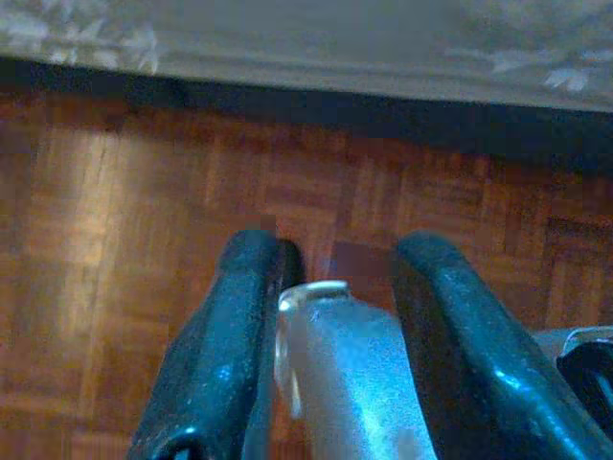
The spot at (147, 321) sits 25.2 in from the camera.
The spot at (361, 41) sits 13.1 in from the camera.
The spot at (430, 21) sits 11.8 in from the camera.
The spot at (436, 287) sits 2.8 in from the camera.
